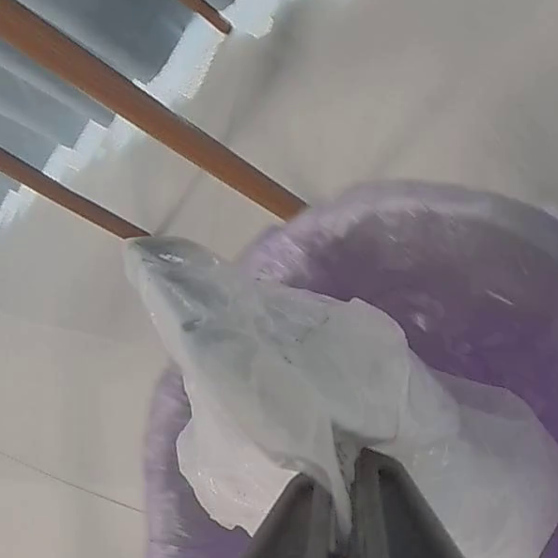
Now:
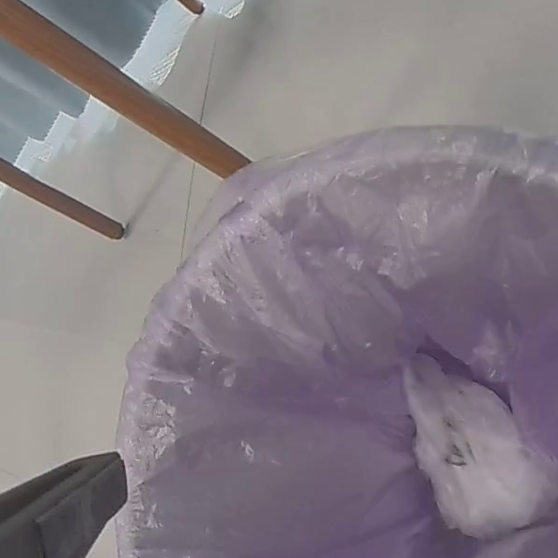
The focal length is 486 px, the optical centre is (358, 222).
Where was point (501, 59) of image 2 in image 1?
[511, 90]
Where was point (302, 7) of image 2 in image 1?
[326, 30]
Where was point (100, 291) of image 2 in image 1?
[126, 297]
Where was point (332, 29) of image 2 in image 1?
[353, 54]
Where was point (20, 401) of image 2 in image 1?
[43, 399]
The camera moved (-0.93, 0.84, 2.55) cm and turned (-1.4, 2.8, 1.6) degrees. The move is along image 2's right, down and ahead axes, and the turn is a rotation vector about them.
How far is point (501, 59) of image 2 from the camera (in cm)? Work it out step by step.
In image 1: (511, 90)
Lens distortion: too large to triangulate
Estimated depth ≈ 43.0 cm
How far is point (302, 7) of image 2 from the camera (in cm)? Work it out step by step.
In image 1: (326, 30)
Lens distortion: too large to triangulate
Estimated depth ≈ 64.4 cm
